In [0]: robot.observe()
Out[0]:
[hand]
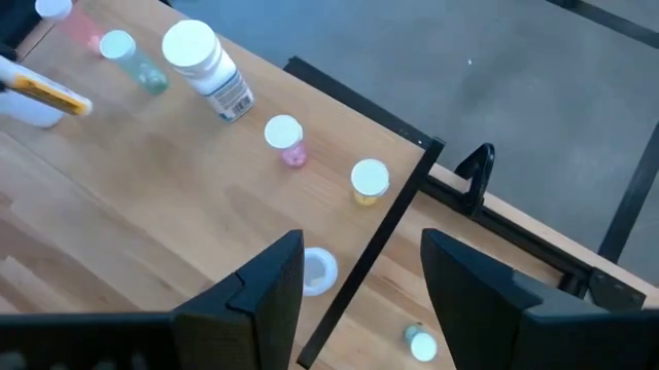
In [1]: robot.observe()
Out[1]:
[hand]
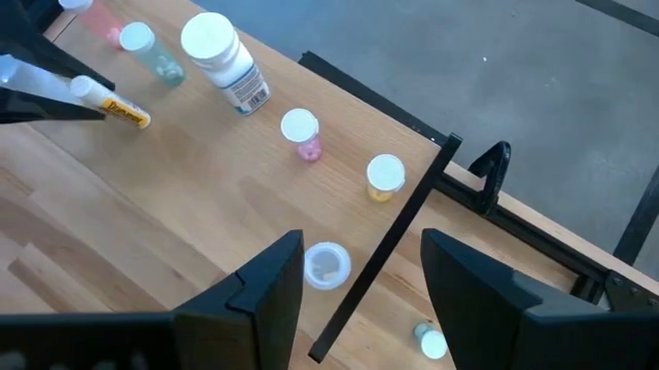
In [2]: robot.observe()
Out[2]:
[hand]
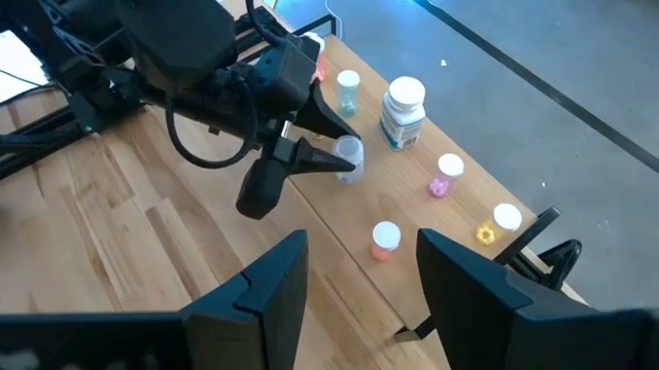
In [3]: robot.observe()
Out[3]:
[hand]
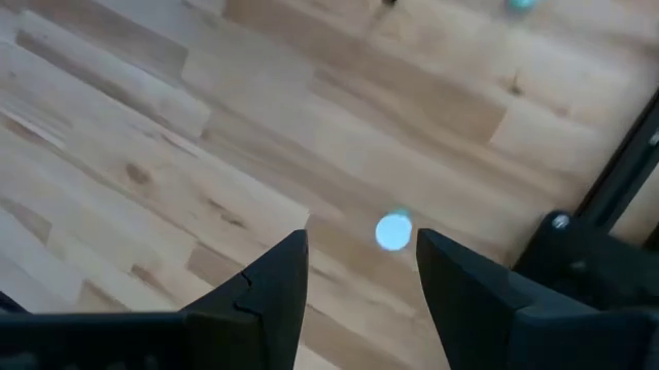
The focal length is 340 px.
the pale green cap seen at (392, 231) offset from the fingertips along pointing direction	0.129 m
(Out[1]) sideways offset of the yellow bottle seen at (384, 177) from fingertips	0.023 m right
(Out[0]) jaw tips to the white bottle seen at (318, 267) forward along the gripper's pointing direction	0.093 m
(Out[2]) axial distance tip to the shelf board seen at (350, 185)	0.287 m
